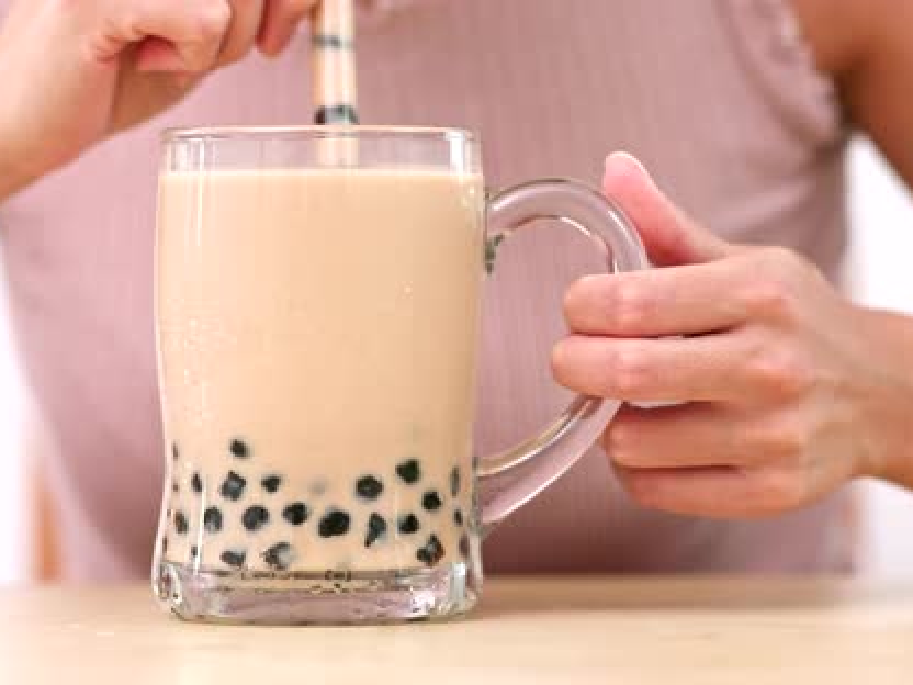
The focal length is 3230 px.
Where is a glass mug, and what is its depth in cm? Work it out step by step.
Pixel: (339, 372)
Opposite edges: (308, 622), (365, 126)
Size in the image = √((365 - 308)² + (622 - 126)²) = 499 px
Physical size ≈ 14.3 cm
Depth = focal length × physical size / size in the image = 3230 × 14.3 / 499 = 92.6 cm
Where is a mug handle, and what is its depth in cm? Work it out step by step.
Pixel: (582, 411)
Opposite edges: (530, 499), (573, 183)
Size in the image = √((573 - 530)² + (499 - 183)²) = 319 px
Physical size ≈ 9.5 cm
Depth = focal length × physical size / size in the image = 3230 × 9.5 / 319 = 96.2 cm
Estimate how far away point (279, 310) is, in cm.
91.4
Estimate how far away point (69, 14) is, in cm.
104.2
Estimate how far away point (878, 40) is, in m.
1.272
